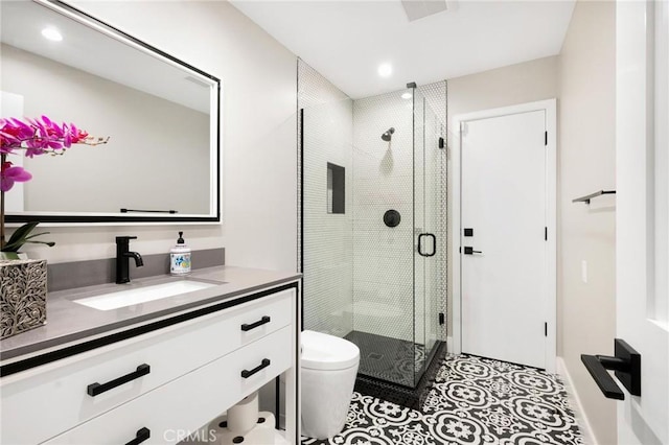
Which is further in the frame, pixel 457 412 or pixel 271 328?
pixel 457 412

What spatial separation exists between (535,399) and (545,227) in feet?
4.18

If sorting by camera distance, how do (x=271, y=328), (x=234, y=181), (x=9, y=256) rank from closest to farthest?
(x=9, y=256), (x=271, y=328), (x=234, y=181)

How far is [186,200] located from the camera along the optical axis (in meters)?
1.63

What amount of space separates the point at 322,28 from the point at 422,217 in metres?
1.51

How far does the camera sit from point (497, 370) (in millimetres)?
2574

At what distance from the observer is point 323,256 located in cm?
256

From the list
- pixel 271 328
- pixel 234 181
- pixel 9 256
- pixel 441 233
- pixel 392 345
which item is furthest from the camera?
pixel 441 233

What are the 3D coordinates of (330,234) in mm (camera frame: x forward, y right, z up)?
(2598, -30, -98)

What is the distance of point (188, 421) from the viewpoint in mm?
988

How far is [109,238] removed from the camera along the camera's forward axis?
1.32 meters

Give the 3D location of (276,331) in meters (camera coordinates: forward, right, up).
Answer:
(1.35, -0.25, -0.46)

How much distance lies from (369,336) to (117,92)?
7.33 feet

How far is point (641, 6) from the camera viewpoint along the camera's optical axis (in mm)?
511

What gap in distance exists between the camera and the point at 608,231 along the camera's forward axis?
1.36 meters

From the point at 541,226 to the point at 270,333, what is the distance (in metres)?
2.36

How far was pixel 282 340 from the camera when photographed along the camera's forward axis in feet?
4.54

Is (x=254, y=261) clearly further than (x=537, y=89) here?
No

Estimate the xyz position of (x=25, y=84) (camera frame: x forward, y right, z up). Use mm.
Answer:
(1111, -1077, 483)

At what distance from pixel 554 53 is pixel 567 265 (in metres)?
1.64

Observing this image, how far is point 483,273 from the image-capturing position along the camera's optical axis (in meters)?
2.78

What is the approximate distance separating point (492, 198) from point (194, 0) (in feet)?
8.34
